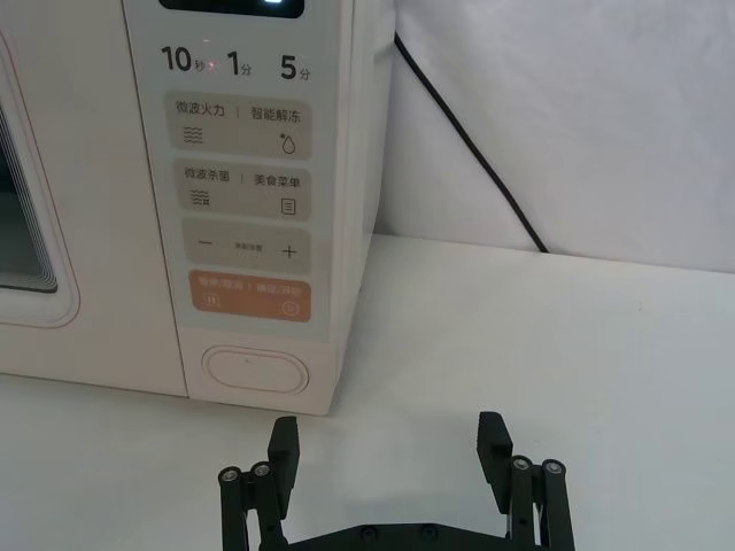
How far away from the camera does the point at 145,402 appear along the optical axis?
27.0cm

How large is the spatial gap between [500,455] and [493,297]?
10.44 inches

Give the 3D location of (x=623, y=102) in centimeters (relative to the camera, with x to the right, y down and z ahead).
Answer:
(23.5, -16.1, 41.1)

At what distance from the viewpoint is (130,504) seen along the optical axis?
21.5cm

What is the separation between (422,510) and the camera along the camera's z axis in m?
0.226

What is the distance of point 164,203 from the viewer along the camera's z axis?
19.6cm

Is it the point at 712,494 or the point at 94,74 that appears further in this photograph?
the point at 712,494

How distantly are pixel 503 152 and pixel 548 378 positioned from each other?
0.780 feet

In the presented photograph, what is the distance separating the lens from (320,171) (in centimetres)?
18.2

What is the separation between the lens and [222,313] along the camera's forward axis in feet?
0.729

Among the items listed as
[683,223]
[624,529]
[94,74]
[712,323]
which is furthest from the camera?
[683,223]

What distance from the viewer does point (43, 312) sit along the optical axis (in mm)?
236

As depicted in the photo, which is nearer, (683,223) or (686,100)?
(686,100)

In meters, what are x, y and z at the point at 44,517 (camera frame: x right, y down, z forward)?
(-0.149, 0.110, 0.207)

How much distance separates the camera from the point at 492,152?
45.3 cm

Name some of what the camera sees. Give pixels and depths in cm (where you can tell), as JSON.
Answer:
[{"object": "orange key", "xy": [249, 294], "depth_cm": 21.5}, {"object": "black cable", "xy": [466, 137]}]

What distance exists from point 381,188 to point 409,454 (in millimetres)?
307

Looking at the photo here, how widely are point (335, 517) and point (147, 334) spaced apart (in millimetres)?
133
